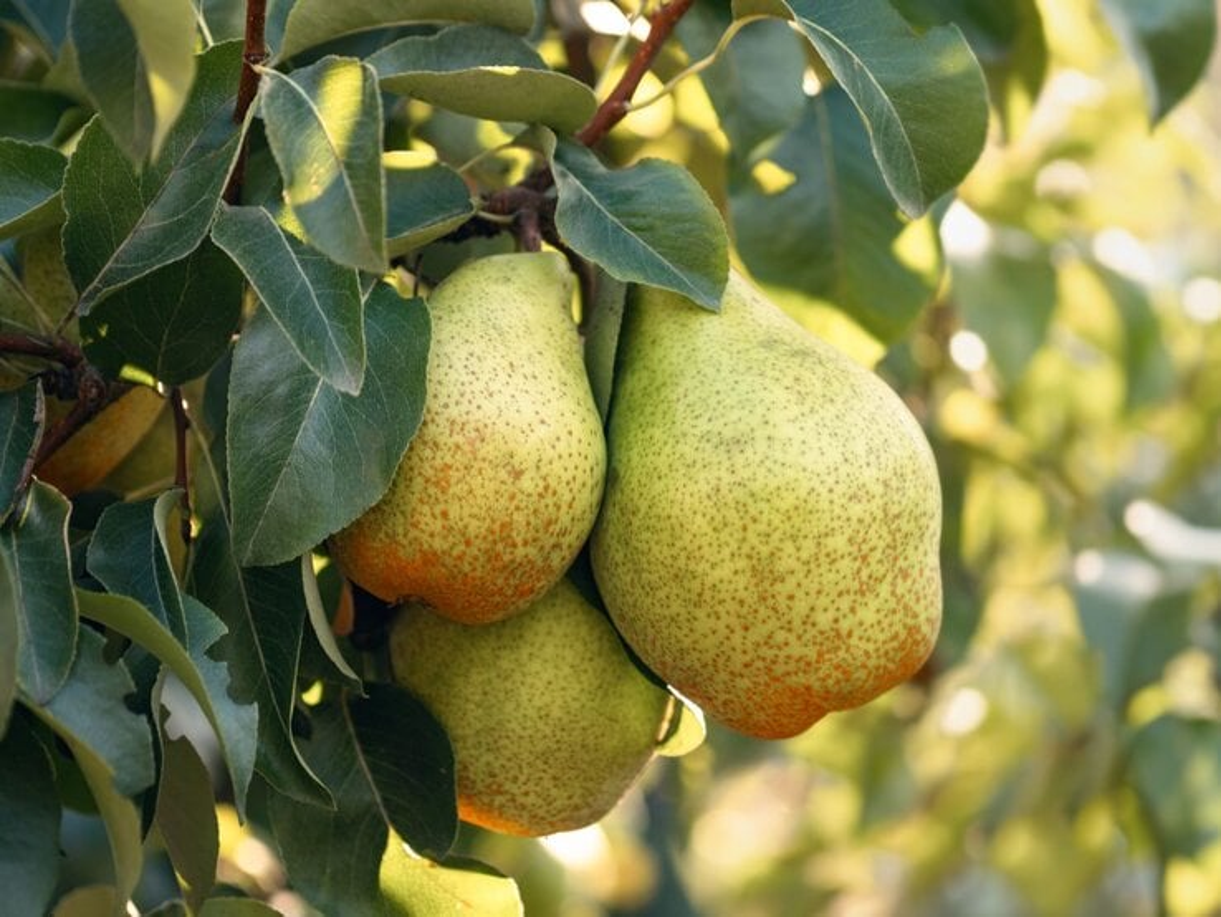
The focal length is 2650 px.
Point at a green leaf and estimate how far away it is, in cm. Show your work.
Position in the image: (257, 634)
Opposite edges: (204, 449), (303, 800)
Apparent size = √((303 - 204)² + (800 - 449)²) = 365 px
Actual size ≈ 8.0 cm
Distance from the camera = focal length × actual size / apparent size = 2650 × 8.0 / 365 = 58.1 cm
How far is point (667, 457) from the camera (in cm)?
60.3
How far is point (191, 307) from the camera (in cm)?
59.8
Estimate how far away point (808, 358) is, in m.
0.617
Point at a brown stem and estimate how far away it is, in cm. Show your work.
Position in the image: (181, 459)
Opposite edges: (177, 386), (187, 547)
Apparent size = √((187 - 177)² + (547 - 386)²) = 161 px
Actual size ≈ 3.7 cm
Distance from the camera = focal length × actual size / apparent size = 2650 × 3.7 / 161 = 60.9 cm
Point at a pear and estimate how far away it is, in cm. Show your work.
Position in the image: (763, 515)
Opposite edges: (674, 293), (829, 710)
Apparent size = √((829 - 674)² + (710 - 293)²) = 445 px
Actual size ≈ 10.1 cm
Distance from the camera = focal length × actual size / apparent size = 2650 × 10.1 / 445 = 60.1 cm
